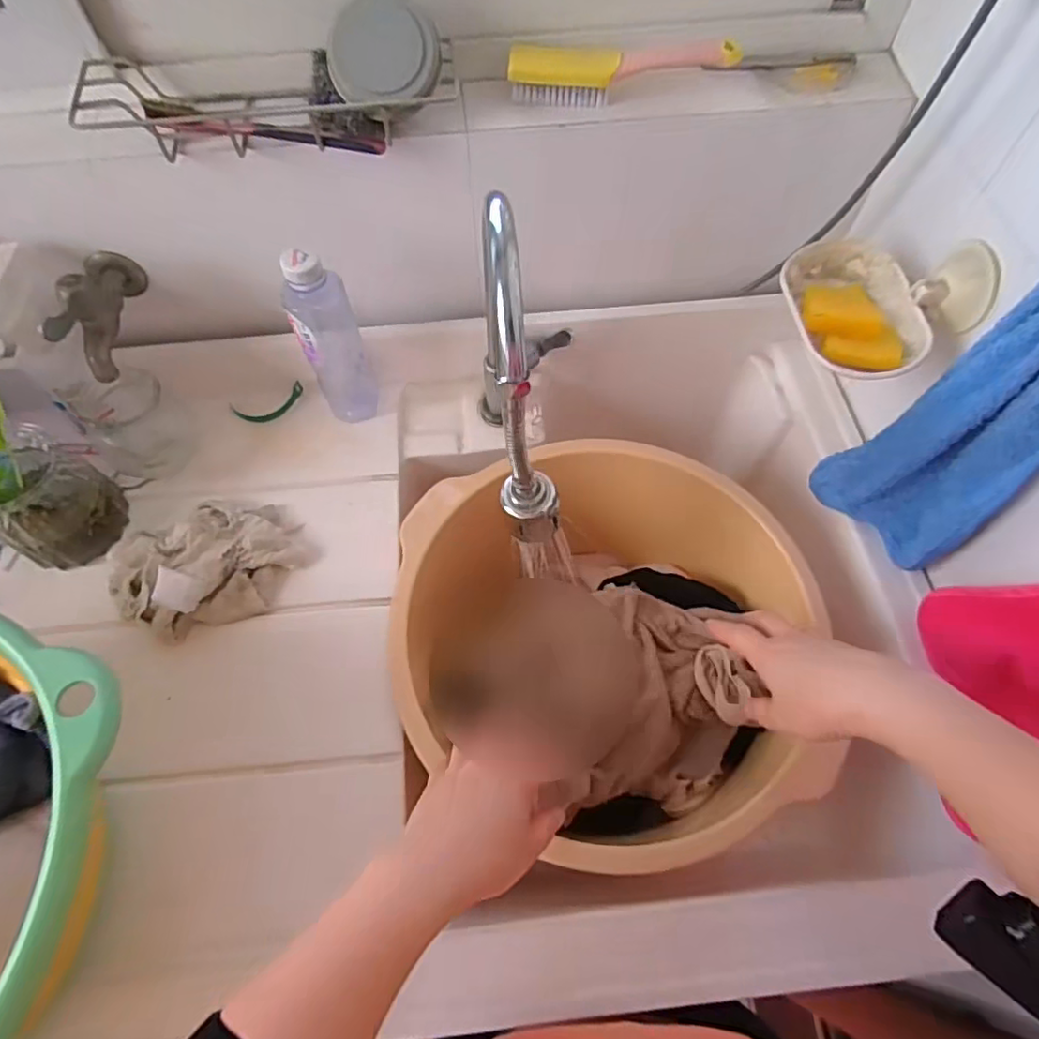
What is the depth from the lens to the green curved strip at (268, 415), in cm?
65.2
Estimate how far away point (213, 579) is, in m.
0.525
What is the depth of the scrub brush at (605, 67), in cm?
49.5
